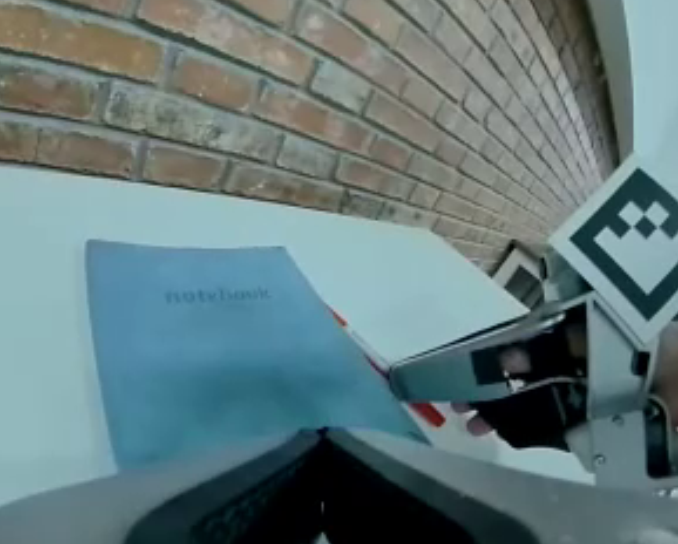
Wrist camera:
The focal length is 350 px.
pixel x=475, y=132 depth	31 in
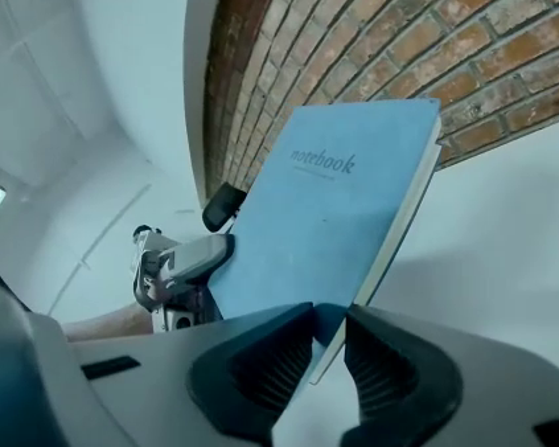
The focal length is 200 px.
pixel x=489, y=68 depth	6 in
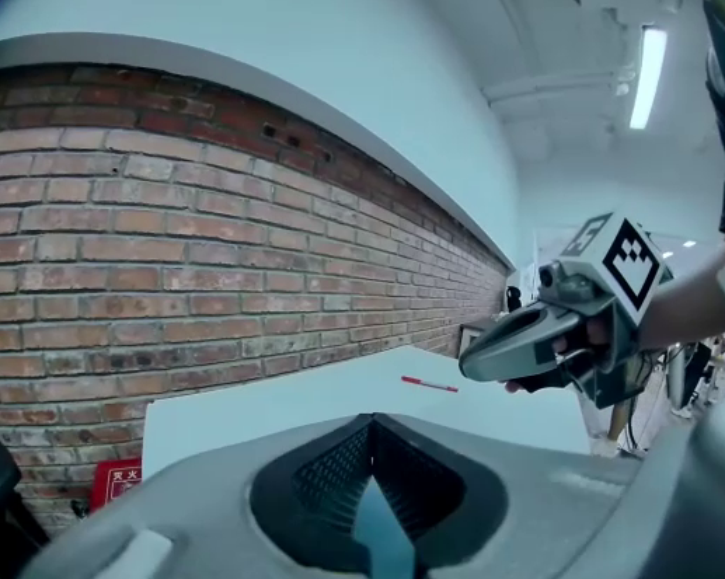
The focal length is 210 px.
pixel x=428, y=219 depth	42 in
